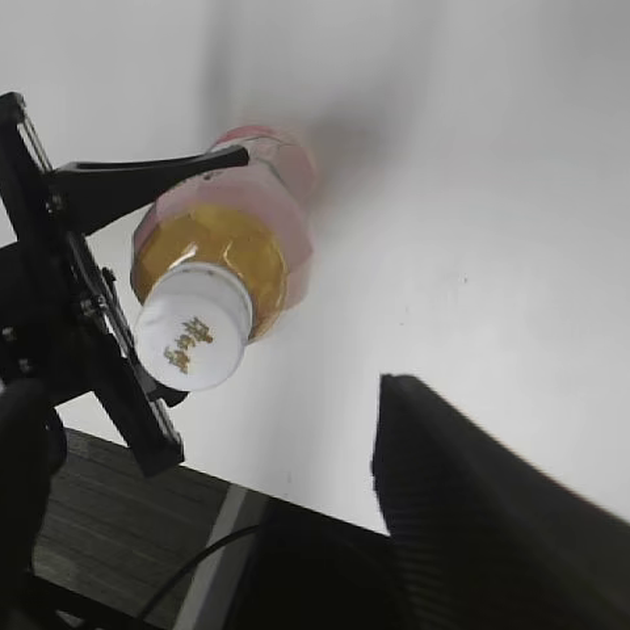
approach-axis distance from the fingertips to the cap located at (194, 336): 5 centimeters
